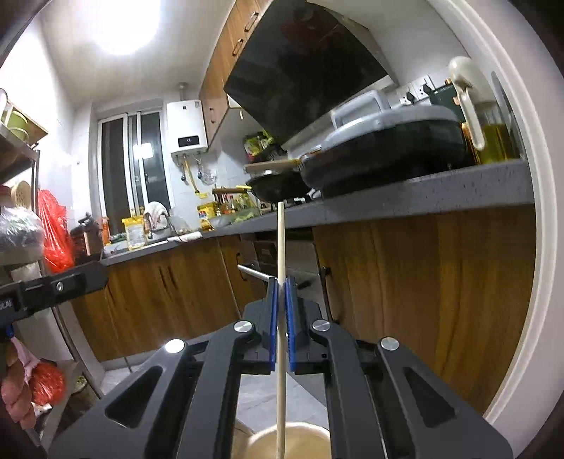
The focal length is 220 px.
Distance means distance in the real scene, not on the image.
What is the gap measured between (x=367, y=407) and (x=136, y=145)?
244.9cm

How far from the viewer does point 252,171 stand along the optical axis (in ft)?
2.263

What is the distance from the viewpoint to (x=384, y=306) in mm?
343

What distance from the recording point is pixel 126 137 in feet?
5.503

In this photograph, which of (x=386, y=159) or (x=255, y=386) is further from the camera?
(x=255, y=386)

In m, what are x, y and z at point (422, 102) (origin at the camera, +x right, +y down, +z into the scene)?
(0.541, -0.487, 0.578)

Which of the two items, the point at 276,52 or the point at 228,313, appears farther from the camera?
the point at 228,313

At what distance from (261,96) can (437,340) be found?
1.343m

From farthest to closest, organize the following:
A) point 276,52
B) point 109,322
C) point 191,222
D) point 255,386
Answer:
point 191,222 → point 109,322 → point 255,386 → point 276,52

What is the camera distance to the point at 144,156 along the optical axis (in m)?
1.799

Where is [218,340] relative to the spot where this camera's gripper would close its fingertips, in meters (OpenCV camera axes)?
(-0.024, 0.003, -0.059)

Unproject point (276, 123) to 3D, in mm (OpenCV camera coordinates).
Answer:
(-16, -675, 1240)

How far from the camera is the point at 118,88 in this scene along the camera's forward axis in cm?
137.2

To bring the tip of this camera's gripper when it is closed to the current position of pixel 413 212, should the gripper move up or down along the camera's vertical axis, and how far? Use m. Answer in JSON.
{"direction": "up", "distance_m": 0.062}

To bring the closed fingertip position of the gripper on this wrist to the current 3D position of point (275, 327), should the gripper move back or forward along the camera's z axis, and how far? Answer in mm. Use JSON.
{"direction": "back", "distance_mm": 46}

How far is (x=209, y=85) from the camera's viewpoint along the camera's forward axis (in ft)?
4.823

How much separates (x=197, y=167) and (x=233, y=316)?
1.365m

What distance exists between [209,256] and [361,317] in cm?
119.7

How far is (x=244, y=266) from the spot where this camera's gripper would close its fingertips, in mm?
793

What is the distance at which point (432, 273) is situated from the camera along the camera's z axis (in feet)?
0.819

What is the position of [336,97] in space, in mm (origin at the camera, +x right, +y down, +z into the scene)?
(269, -629, 856)

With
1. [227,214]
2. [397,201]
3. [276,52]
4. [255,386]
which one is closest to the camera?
[397,201]

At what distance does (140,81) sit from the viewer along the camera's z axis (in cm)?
144.2

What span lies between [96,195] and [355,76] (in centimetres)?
226.0

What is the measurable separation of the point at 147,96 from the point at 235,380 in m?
2.619

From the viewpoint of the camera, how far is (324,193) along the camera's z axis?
0.417 meters
